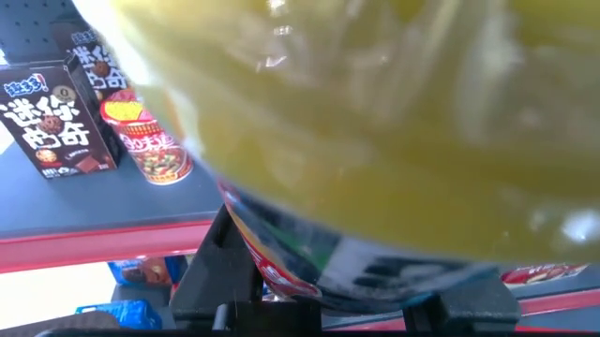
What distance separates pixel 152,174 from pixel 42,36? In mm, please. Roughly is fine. 302
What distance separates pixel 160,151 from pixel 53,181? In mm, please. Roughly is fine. 167
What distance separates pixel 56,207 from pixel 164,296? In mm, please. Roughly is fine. 453
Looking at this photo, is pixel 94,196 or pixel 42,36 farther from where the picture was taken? pixel 42,36
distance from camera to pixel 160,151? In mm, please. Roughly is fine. 359
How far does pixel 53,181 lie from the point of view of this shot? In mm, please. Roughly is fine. 397
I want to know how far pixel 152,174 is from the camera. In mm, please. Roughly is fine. 382
